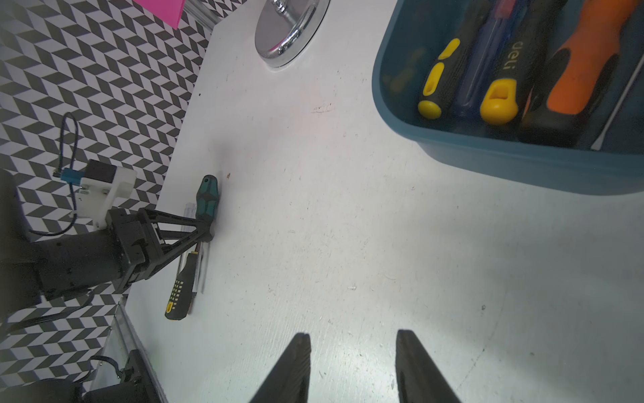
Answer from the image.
For pixel [259, 231] versus pixel [88, 34], the deeper object is pixel [88, 34].
From the camera's viewpoint, the farther of pixel [542, 225] and pixel [310, 204] is pixel [310, 204].
From the lens, pixel [484, 301] is about 13.3 centimetres away.
From the lens, pixel [598, 333] is about 10.5 centimetres away.
